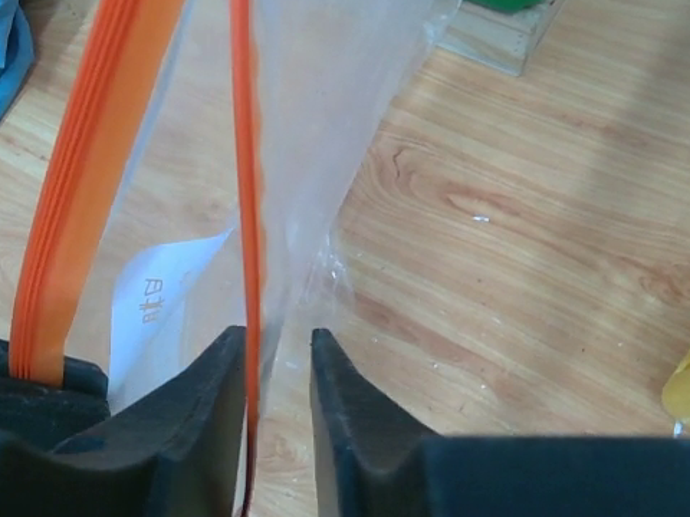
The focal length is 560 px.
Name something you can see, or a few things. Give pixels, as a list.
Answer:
- red strip [242,145]

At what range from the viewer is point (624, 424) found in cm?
32.0

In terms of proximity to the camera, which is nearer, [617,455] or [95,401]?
[617,455]

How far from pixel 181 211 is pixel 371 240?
137 mm

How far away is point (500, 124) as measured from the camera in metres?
0.383

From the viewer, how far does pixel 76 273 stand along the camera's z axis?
0.366 ft

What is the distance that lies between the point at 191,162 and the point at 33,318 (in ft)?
1.006

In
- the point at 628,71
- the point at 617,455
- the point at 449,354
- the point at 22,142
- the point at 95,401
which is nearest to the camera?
the point at 617,455

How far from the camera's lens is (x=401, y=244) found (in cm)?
36.6

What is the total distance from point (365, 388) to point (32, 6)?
20.43 inches

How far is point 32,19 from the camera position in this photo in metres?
0.463

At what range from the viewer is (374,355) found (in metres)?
0.346

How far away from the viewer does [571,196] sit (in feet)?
1.191

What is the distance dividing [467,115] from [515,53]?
0.156ft

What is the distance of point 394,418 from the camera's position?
0.088 meters

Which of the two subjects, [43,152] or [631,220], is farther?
[43,152]

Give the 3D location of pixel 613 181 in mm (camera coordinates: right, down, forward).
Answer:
(167, -48, 363)

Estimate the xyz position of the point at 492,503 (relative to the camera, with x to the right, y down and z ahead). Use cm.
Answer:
(0.8, 1.4, 3.2)
